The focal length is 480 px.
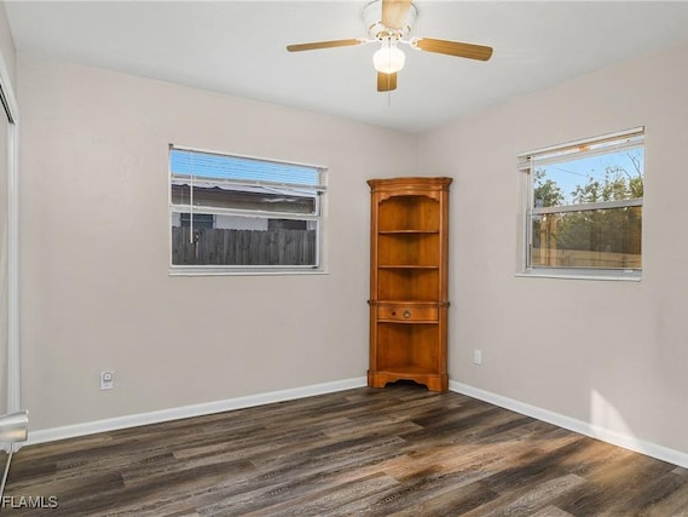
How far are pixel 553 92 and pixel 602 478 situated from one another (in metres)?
2.61

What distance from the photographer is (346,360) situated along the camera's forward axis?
172 inches

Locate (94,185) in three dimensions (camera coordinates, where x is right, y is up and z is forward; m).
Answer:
(-1.70, 0.50, 3.31)

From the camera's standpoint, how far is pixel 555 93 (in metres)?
3.46

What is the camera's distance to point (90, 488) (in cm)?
253

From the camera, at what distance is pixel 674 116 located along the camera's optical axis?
278 cm

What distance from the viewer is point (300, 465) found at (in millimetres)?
2787

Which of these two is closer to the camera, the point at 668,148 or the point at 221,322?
the point at 668,148

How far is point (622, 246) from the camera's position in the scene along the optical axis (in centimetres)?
314

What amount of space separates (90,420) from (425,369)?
274cm

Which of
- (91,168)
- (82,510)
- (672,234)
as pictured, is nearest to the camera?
(82,510)

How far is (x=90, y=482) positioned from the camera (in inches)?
102

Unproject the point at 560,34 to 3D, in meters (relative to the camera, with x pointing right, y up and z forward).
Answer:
(1.24, 1.28, 2.68)

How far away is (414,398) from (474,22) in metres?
2.89

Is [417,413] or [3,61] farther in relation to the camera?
[417,413]

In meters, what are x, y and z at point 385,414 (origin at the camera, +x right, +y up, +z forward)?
(0.32, -1.20, 3.64)

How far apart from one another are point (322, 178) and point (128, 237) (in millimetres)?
1676

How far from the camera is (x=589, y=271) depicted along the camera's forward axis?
132 inches

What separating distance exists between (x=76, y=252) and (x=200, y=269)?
2.79 ft

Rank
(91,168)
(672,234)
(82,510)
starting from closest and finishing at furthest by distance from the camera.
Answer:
(82,510), (672,234), (91,168)

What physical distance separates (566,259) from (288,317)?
7.45ft

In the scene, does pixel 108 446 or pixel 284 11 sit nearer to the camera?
pixel 284 11

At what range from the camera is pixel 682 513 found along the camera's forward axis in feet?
7.34
